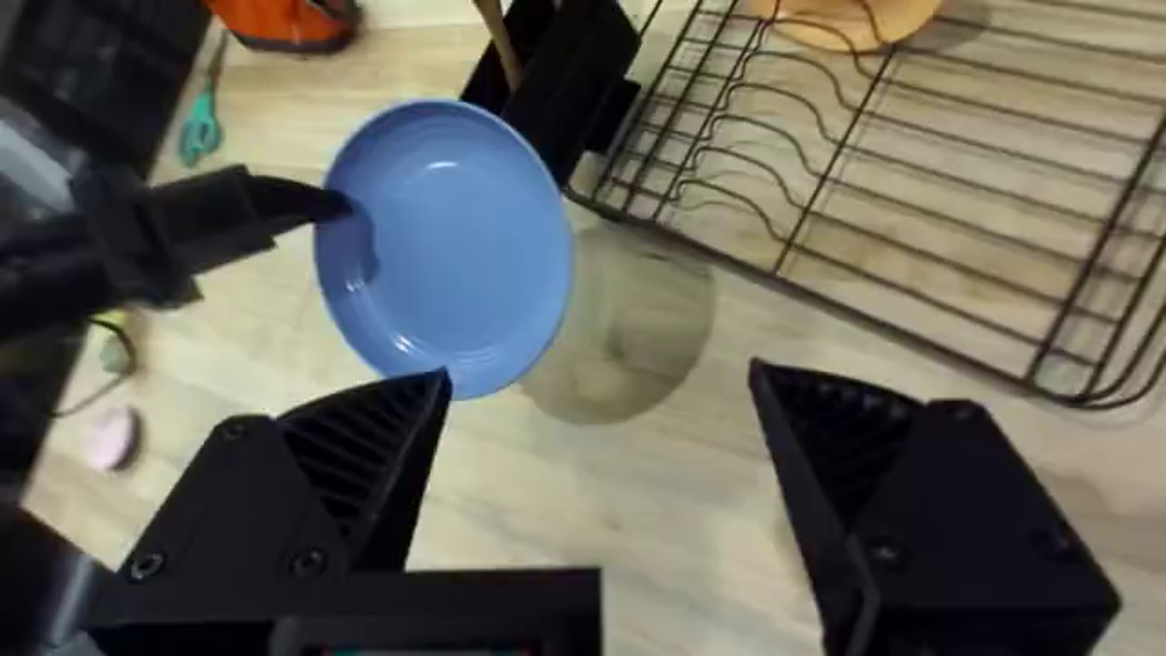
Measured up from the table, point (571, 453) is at 0.0 cm.
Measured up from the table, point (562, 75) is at 10.0 cm.
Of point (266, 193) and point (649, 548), point (649, 548) is lower.
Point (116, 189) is 31.4 cm above the table.
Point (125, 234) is 30.9 cm above the table.
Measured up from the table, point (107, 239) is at 31.3 cm.
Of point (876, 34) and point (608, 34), point (876, 34) is lower.
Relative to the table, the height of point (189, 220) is 28.7 cm.
